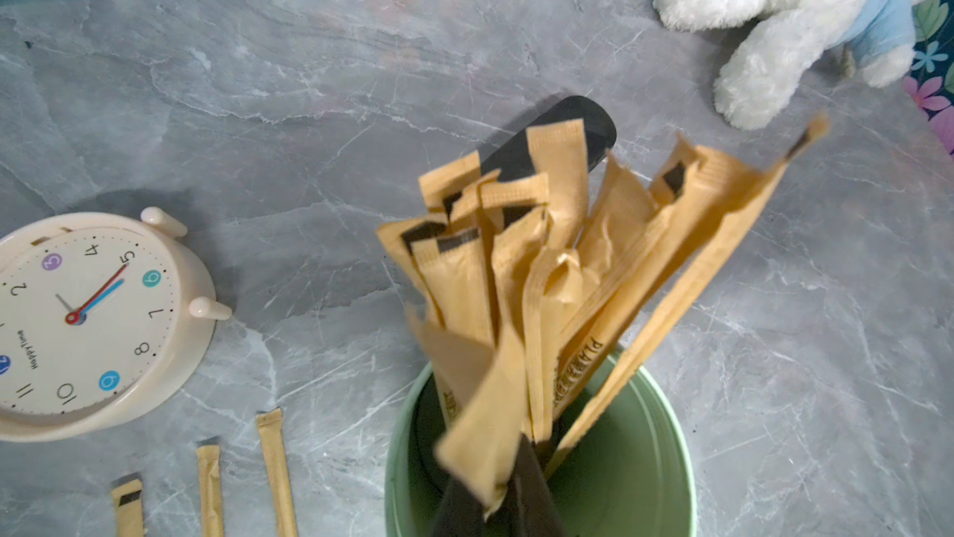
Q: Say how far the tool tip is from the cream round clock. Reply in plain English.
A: approx 27.4 cm
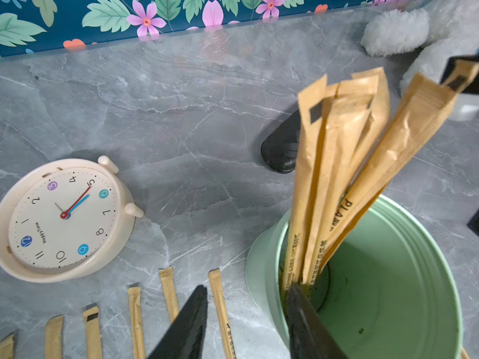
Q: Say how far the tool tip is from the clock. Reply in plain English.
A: approx 23.9 cm
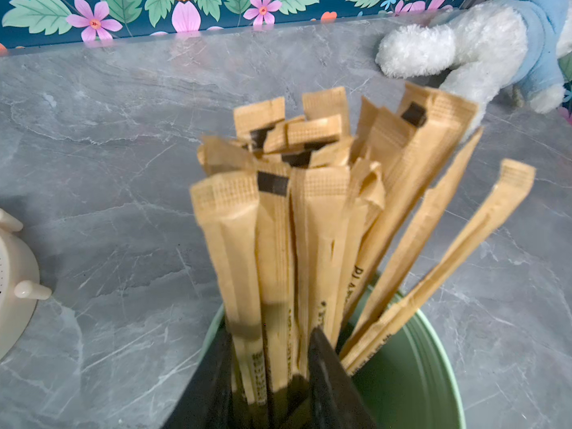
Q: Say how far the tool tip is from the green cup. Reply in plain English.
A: approx 7.0 cm
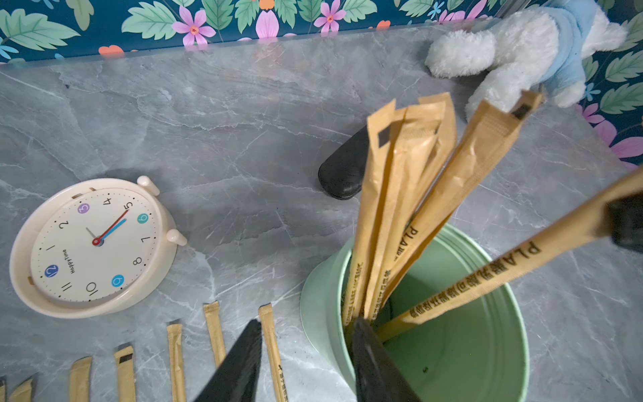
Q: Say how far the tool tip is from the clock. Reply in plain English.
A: approx 24.1 cm
